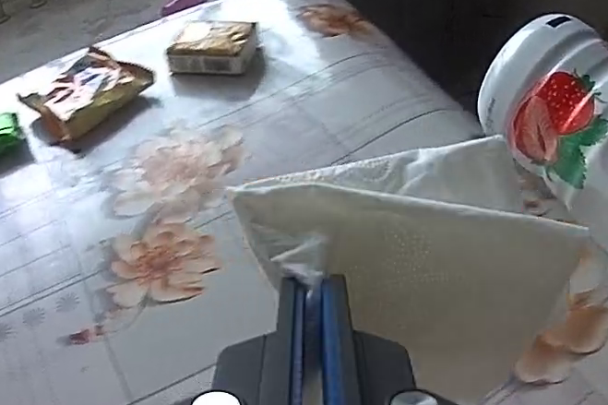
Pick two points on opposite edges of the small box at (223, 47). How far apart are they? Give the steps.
Real size ≈ 7.9 cm
Endpoints: (167, 47), (259, 47)
Apparent size = 259 − 167 = 92 px
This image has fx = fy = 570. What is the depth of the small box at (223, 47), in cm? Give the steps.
Distance = focal length × real size / apparent size = 570 × 7.9 / 92 = 48.9 cm
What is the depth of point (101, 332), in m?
0.29
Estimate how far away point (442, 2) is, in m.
1.03
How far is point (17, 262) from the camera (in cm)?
33.3
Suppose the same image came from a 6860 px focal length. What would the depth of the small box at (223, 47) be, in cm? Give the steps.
Distance = focal length × real size / apparent size = 6860 × 7.9 / 92 = 589.1 cm
